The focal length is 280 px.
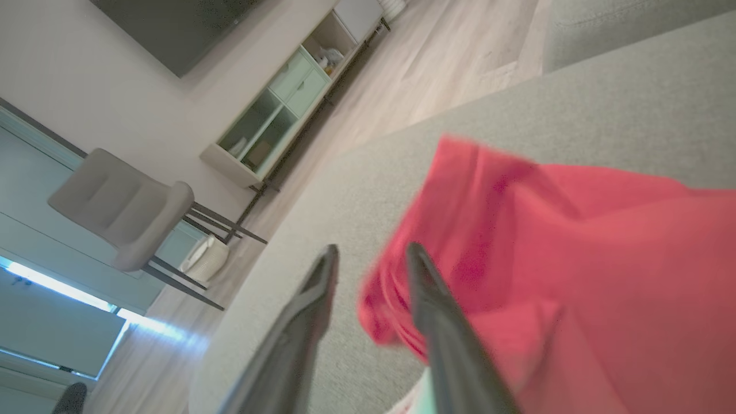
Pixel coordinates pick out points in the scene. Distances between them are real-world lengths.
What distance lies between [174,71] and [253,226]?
1.10m

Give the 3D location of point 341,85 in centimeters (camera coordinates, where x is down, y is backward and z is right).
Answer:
(-129.6, -253.7, -24.6)

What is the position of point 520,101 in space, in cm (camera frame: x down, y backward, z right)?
(-11.5, -25.1, 13.6)

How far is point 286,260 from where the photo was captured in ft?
1.25

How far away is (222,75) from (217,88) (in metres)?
0.12

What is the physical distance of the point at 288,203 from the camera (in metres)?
1.70

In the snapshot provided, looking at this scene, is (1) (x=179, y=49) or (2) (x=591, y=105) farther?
(1) (x=179, y=49)

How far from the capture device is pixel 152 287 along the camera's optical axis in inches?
91.17

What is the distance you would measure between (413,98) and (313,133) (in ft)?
3.63

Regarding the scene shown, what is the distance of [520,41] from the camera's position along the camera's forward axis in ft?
3.34

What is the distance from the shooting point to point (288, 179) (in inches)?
77.51

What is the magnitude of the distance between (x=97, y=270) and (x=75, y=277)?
5.44 inches

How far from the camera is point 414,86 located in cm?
143.2

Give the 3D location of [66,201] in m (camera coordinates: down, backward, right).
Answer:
(-0.114, -1.092, -1.224)

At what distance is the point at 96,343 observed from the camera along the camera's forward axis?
7.004 feet

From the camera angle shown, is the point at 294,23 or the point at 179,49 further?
the point at 294,23

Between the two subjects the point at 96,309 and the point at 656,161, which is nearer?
the point at 656,161

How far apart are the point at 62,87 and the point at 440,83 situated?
6.666 ft

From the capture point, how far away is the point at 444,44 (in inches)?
58.51

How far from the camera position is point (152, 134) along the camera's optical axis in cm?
176.1

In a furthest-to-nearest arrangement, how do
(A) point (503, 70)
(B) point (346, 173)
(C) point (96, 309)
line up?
(C) point (96, 309) > (A) point (503, 70) > (B) point (346, 173)

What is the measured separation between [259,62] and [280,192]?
1083mm

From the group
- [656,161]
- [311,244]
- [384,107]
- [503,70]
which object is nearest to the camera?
[656,161]
